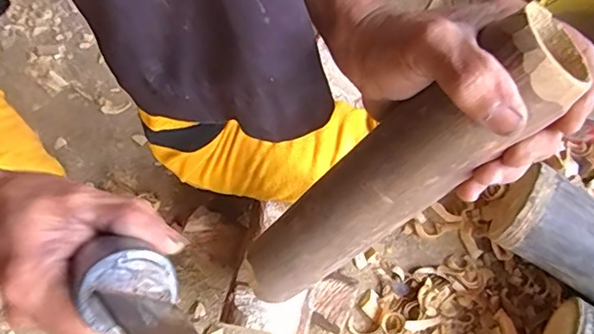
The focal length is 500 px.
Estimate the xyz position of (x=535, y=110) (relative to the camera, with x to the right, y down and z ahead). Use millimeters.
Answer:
(99, -23, 197)

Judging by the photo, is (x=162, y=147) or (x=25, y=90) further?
(x=25, y=90)

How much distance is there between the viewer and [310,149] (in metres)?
0.382

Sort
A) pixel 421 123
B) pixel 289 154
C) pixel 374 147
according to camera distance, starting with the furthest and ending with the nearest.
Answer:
1. pixel 289 154
2. pixel 374 147
3. pixel 421 123

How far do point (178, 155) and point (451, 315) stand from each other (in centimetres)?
27.9

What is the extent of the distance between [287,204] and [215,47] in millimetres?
173

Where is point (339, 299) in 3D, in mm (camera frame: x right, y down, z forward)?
(37, 113, 423)

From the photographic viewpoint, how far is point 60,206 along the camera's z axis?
25.8cm

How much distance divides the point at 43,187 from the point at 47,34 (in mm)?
355

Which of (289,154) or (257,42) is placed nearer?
(257,42)

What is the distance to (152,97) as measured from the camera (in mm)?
314

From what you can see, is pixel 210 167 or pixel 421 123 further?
pixel 210 167

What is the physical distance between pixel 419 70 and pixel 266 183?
0.195m

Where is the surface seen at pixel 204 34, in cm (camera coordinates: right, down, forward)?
(-4.5, -6.7, 25.6)

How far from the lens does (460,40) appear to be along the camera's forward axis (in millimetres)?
202

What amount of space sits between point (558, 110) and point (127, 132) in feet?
1.408

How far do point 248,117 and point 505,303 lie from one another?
0.303 metres

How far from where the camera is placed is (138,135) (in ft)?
1.707

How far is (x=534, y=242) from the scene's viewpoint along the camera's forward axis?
37.9cm

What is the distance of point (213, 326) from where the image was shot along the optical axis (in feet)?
1.527

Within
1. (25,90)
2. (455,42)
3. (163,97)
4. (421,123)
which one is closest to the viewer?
(455,42)

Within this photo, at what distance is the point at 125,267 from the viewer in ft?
0.753

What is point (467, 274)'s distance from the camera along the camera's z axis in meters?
0.452
